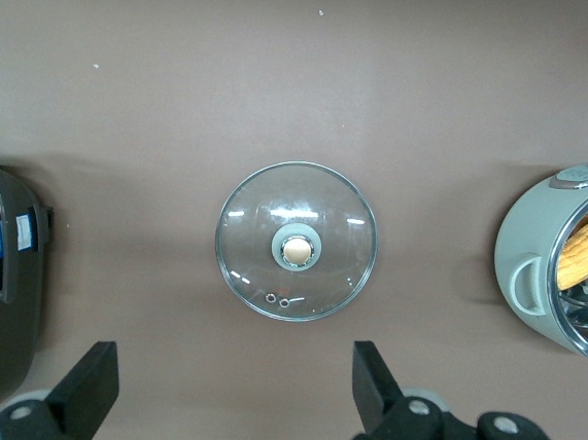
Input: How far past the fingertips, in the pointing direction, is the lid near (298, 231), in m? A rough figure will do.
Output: Around 0.40 m to go.
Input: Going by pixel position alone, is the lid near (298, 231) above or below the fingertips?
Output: The lid near (298, 231) appears above the fingertips in the picture.
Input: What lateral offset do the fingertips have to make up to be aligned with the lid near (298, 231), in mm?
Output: 61 mm right to line up with the lid near (298, 231).
